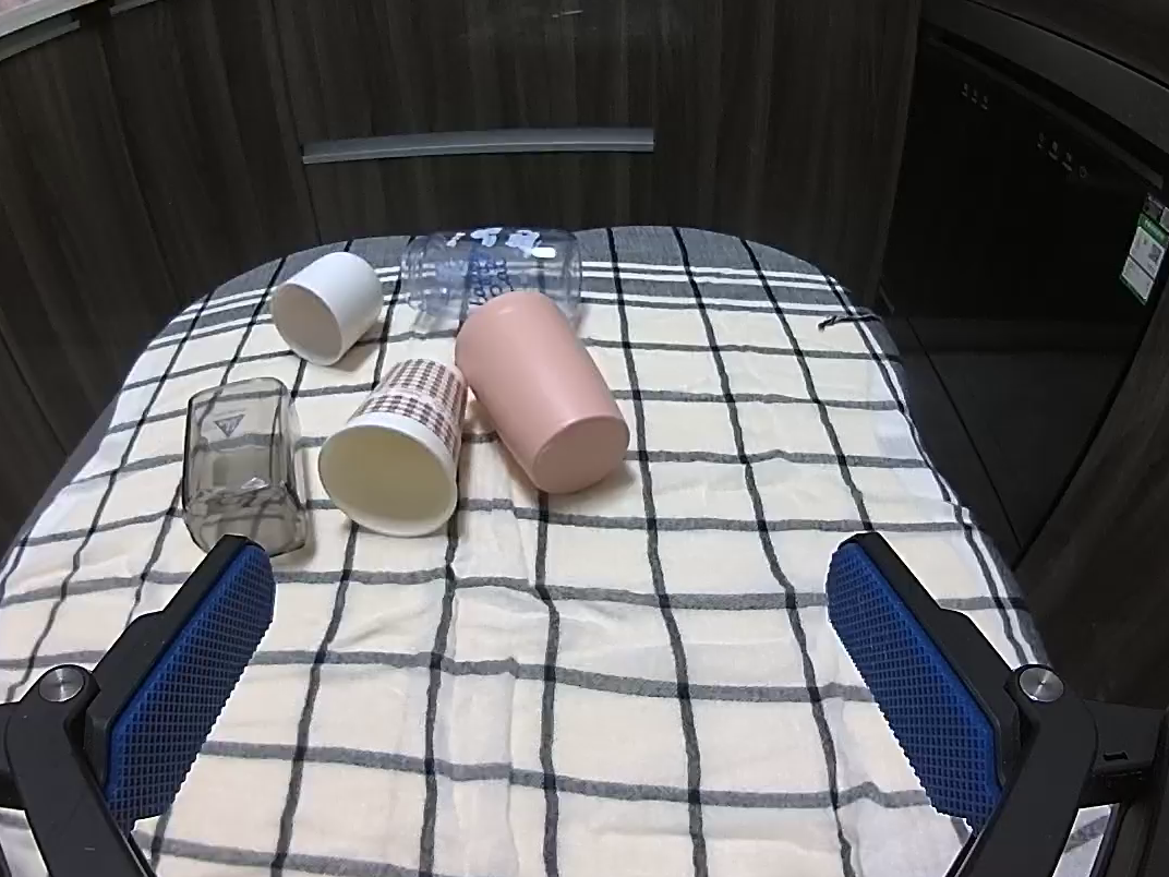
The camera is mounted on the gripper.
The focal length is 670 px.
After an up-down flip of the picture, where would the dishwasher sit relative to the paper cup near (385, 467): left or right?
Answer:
Right
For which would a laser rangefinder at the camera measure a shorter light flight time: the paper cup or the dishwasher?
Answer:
The paper cup
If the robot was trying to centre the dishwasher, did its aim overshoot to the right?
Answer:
No
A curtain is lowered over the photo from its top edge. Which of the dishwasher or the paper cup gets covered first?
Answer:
The dishwasher
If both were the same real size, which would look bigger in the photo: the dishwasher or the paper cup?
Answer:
The paper cup
